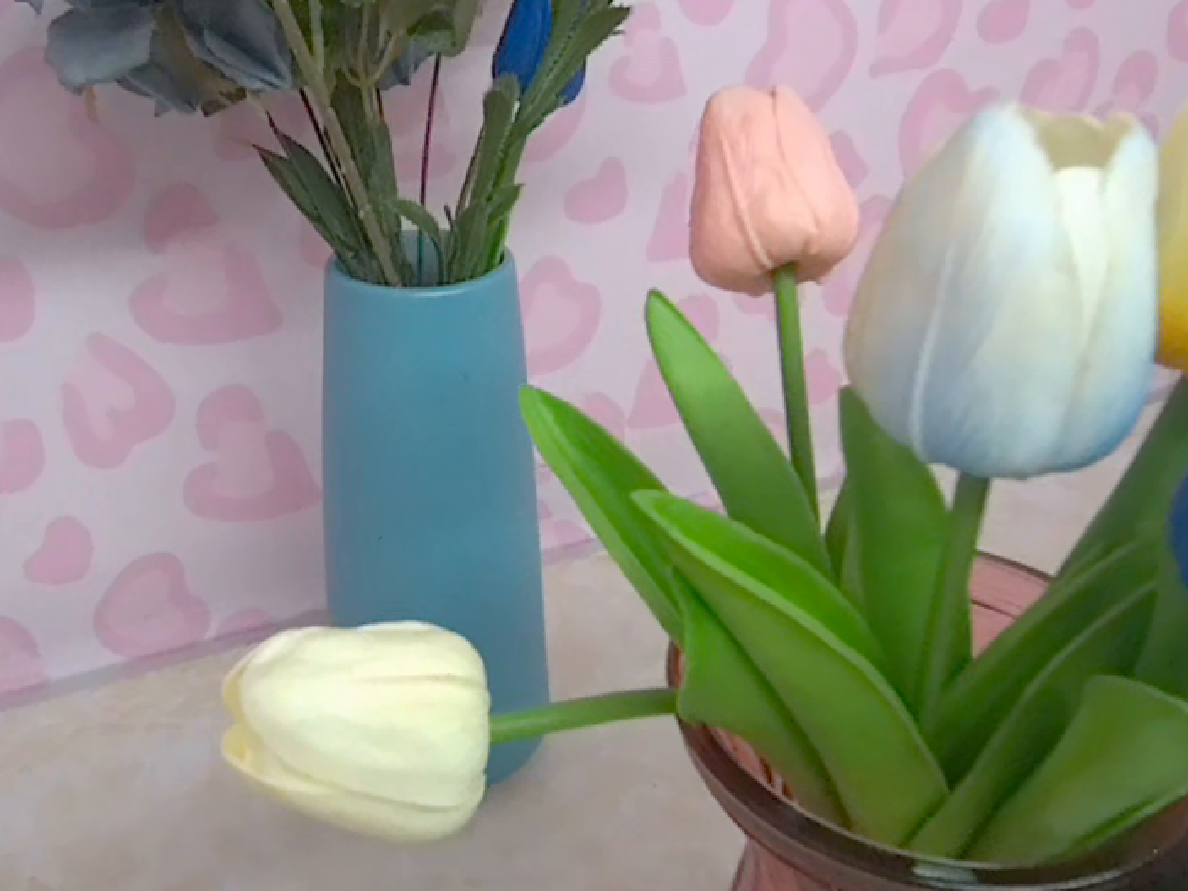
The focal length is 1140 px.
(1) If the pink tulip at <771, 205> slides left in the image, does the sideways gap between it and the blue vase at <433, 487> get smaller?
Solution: yes
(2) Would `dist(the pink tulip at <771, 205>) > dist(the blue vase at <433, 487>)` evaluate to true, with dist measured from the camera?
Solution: no
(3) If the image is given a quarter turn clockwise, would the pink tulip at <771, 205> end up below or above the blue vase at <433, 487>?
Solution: below
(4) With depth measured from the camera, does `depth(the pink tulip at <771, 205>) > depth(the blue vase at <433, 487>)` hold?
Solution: no
